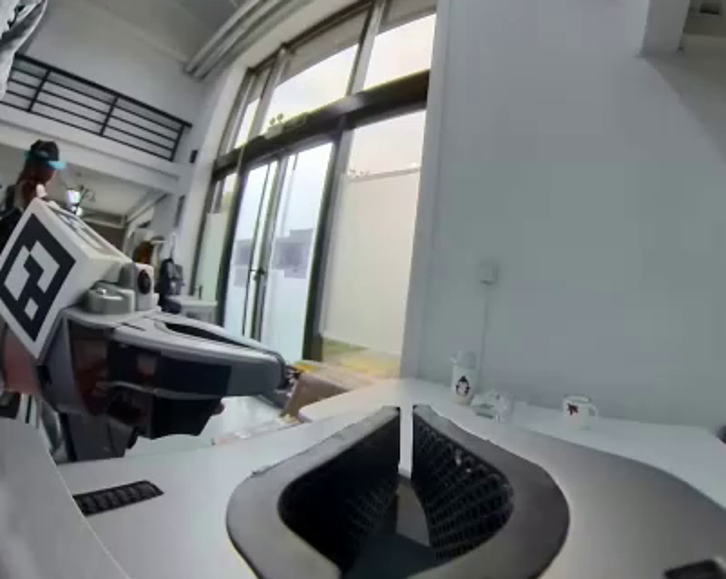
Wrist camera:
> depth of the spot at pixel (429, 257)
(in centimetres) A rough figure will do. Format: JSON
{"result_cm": 125}
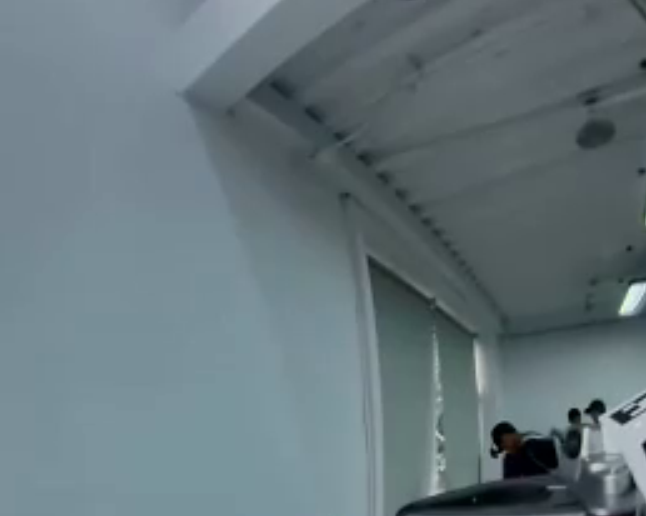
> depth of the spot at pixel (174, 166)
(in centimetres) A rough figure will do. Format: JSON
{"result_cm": 126}
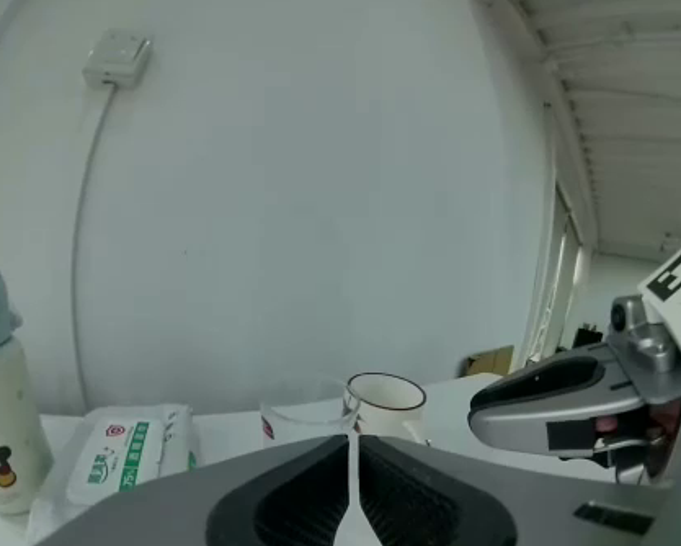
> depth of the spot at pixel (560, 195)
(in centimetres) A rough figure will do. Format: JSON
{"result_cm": 214}
